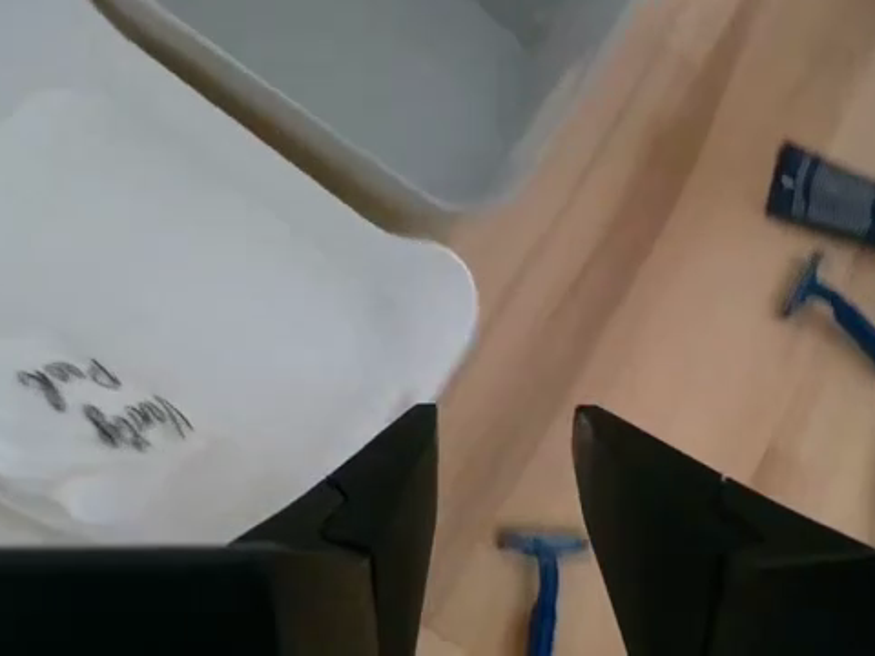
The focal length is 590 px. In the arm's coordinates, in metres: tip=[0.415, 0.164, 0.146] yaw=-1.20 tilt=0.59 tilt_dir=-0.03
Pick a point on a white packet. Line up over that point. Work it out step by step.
White packet: at (15, 418)
Where the gripper would land: (391, 442)
Gap right in the image ≈ -0.113 m
Gap up in the image ≈ 0.005 m
Image right, in the arm's axes = (cos(yaw), sin(yaw)) = (cos(-1.20), sin(-1.20)) = (0.362, -0.932)
Image up, in the arm's axes = (-sin(yaw), cos(yaw)) = (0.932, 0.362)
Move = gap right · image right + gap up · image up = -0.113 · (0.362, -0.932) + 0.005 · (0.932, 0.362) = (-0.036, 0.107) m
New position = tip + move = (0.415, 0.164) + (-0.036, 0.107) = (0.379, 0.271) m
Distance to move = √((-0.036)² + 0.107²) = 0.113 m
Lined up already (within 0.02 m)? 0.113 ≥ 0.02, so no
